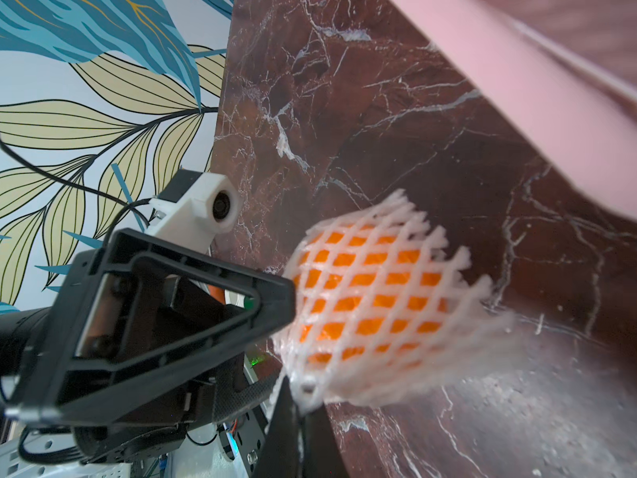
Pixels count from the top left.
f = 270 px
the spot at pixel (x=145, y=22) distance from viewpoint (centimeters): 39.0
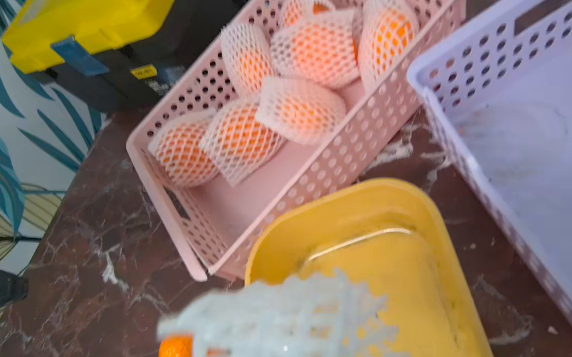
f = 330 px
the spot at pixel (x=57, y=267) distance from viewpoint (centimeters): 55.6
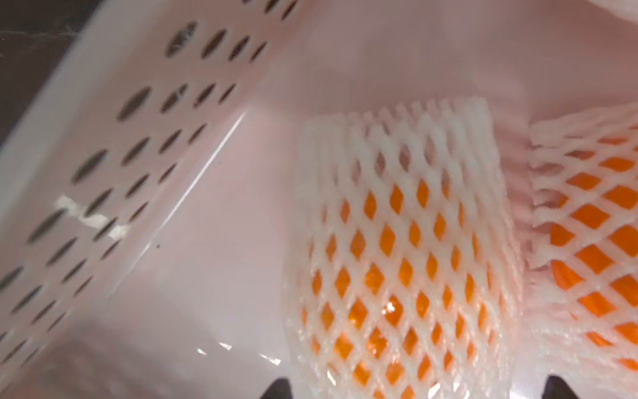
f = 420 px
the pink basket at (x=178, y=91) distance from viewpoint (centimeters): 10.2
